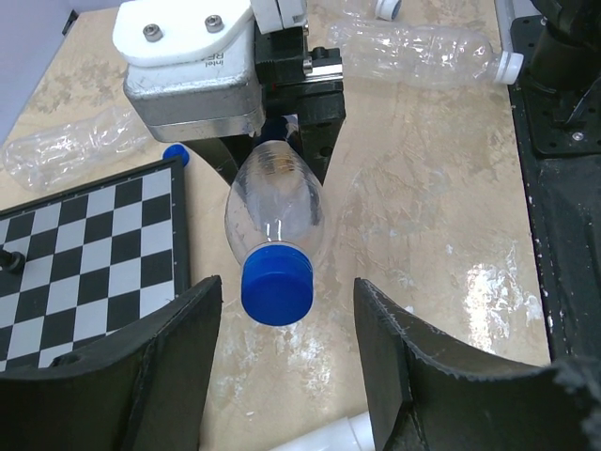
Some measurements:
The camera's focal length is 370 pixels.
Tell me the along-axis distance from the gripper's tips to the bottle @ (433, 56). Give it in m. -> 0.321
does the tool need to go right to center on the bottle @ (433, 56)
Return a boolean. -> True
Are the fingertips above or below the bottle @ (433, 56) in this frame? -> Below
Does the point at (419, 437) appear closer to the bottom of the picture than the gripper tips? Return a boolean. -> True
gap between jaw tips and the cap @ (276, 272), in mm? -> 24
